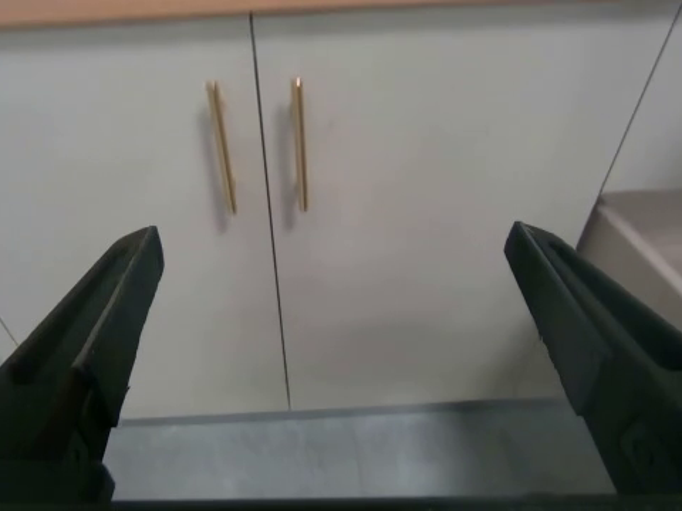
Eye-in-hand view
Prompt: Which one is closer up, the surface at (344, 278) or the surface at (398, 433)? Answer in a sentence.
Response: The surface at (344, 278) sits closer.

Prompt: Along the optical axis, what's the offset from the surface at (2, 186) to the surface at (429, 335) in cm? Tell me briefly.
Response: Just about 23.4 centimeters.

Prompt: How far apart are the surface at (137, 488) and the surface at (2, 186) in real space, point to point in cm? Tell me briefly.
Response: About 57.5 centimeters apart.

Prompt: Which is the far one, the surface at (493, 193) or the surface at (137, 488)? Answer in a sentence.
Response: That would be the surface at (137, 488).

Prompt: What distance is the surface at (465, 242) from the camera at in cm? Answer in a sentence.
Response: The surface at (465, 242) sits about 57.3 centimeters away.

Prompt: how far between the surface at (398, 433) and the surface at (493, 193)
Report lengths in cm. Tell me briefly.
Response: Best guess: 52.9 centimeters.

